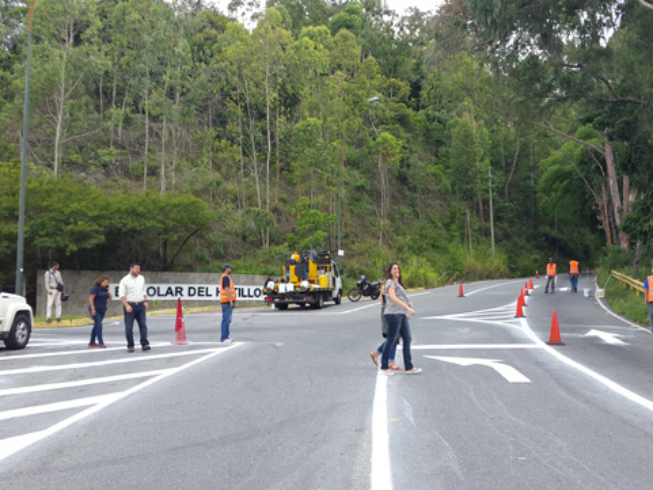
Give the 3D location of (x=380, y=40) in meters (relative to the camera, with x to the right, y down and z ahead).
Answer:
(5.92, -22.29, 67.03)

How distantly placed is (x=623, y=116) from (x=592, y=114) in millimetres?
2644

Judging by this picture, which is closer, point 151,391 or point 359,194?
point 151,391

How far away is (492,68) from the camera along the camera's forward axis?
22.4 meters

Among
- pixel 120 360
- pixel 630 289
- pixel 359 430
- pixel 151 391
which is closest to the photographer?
pixel 359 430

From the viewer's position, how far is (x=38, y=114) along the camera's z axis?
137 feet

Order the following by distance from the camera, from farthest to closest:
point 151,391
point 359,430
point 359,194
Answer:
point 359,194 > point 151,391 > point 359,430

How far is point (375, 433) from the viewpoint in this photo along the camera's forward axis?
6412 mm

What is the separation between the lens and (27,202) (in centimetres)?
2885

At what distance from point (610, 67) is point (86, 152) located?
34149 millimetres

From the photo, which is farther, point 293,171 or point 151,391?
point 293,171

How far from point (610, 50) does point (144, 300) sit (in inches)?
741

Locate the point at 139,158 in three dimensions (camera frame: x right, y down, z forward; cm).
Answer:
(-1339, -622, 4507)

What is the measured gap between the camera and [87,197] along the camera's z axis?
3015cm

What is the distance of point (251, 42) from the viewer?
133ft

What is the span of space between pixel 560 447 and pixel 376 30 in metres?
68.1

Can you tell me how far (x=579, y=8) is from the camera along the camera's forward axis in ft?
63.6

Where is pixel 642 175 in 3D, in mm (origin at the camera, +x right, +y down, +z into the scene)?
(14875, -3258, 28376)

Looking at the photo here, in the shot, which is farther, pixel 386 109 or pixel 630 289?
pixel 386 109

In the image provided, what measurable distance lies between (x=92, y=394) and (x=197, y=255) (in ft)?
94.9

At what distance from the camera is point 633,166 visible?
27.9 meters

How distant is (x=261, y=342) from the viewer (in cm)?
1498

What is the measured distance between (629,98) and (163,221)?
21965mm
